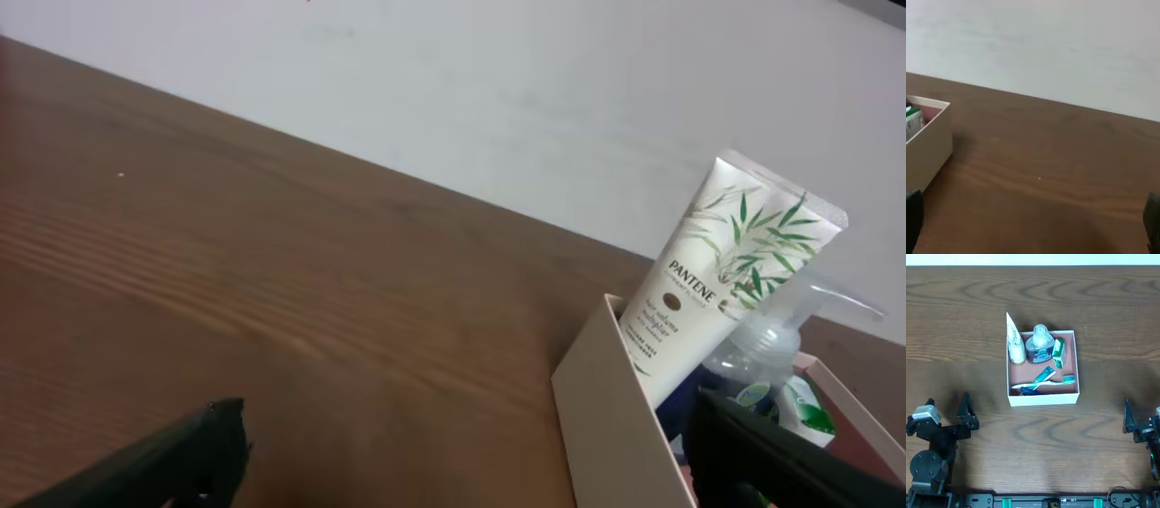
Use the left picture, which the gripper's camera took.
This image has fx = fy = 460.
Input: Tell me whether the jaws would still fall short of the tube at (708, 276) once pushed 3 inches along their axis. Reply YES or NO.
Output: YES
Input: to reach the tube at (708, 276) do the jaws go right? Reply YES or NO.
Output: YES
